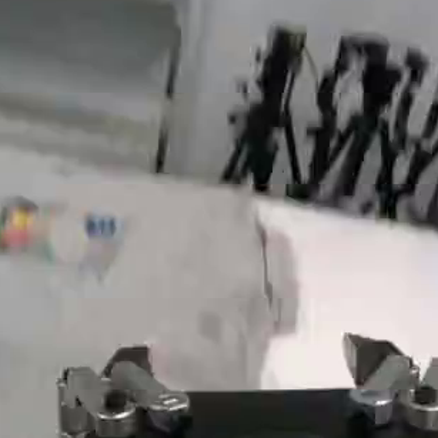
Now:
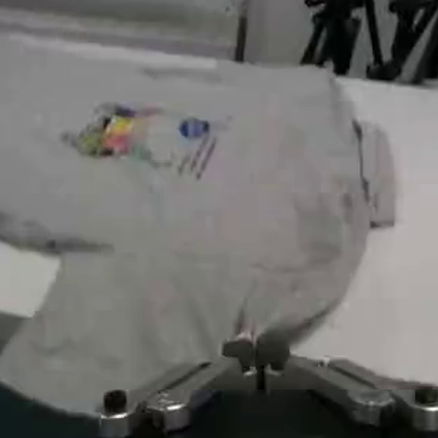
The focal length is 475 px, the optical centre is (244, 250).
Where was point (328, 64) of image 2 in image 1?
[248, 180]
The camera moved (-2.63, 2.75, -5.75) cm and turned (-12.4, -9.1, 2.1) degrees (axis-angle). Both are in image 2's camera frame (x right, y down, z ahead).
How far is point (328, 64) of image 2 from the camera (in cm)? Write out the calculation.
In image 1: (248, 180)
Lens distortion: small
Without the rotation = (248, 180) rotated by (12.4, 9.1, -2.1) degrees = (322, 66)
Parallax in x = 322 − 328 = -6 px, too small to triangulate
Estimated depth ≈ 114.1 cm
